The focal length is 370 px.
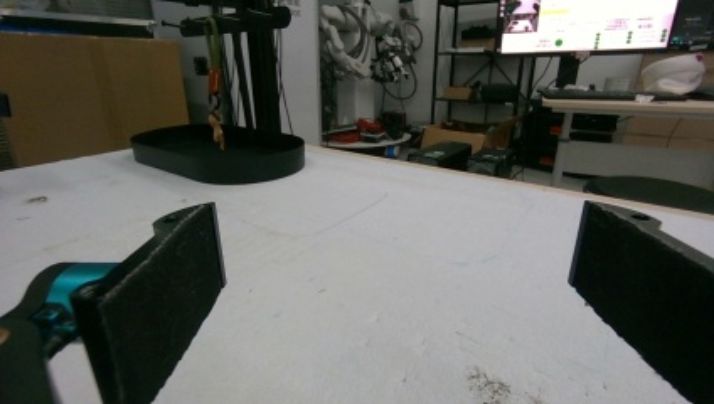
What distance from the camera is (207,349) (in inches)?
7.16

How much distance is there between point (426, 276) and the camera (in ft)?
0.789

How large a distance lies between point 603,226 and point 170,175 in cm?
47.6

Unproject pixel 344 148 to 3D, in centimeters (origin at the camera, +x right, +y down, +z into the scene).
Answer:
(-10.0, -42.5, 297.6)

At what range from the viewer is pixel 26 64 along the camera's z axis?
1.368 m

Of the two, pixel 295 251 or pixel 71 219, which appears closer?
pixel 295 251

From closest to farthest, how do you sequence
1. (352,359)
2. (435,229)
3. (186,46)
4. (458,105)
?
(352,359)
(435,229)
(186,46)
(458,105)

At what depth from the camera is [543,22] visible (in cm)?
145.0

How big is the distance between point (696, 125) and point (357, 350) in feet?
6.206

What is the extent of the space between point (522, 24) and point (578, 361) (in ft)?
5.385

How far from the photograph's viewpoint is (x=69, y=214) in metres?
0.346

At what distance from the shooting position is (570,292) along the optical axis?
22.1 cm

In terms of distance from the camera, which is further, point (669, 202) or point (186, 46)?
point (186, 46)

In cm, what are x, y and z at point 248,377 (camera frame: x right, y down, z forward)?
(-4.9, 8.0, 16.5)

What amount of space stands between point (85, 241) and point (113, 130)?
159.2 cm

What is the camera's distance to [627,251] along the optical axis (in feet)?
0.254

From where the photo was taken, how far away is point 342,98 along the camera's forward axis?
10.130 ft
